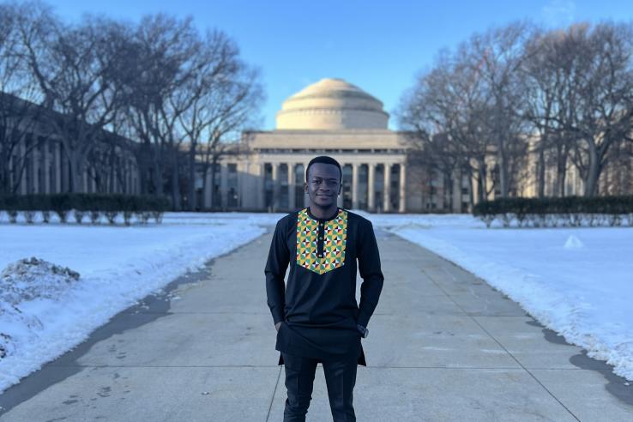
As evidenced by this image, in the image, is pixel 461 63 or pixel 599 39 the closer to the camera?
pixel 599 39

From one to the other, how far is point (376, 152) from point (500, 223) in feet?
148

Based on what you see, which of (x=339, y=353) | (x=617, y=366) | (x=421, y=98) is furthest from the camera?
(x=421, y=98)

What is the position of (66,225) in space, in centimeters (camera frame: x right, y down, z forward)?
(-1138, 64, 2386)

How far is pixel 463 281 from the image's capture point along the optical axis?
9.68 m

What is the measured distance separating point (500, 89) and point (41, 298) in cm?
2884

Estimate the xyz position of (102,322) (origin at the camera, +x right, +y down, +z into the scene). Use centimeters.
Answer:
(-257, 134, 630)

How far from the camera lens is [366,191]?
7794 cm

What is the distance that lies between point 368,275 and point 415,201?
74615mm

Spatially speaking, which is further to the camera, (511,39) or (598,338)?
(511,39)

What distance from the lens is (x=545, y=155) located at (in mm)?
42688

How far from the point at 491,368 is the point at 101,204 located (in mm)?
22800

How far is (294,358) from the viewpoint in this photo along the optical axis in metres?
2.68

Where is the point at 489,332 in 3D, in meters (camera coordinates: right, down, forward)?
(1.99, 1.40, 6.04)

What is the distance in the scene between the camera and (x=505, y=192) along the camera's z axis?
115 feet

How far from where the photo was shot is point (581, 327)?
230 inches

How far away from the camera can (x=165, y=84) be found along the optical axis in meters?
32.2

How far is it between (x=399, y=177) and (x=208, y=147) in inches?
1537

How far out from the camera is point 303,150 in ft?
237

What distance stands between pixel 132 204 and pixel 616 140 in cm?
2661

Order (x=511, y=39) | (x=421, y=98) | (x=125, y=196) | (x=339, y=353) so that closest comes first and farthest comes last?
(x=339, y=353)
(x=125, y=196)
(x=511, y=39)
(x=421, y=98)

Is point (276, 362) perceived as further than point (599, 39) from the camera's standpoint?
No

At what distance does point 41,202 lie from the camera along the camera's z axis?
2495 centimetres
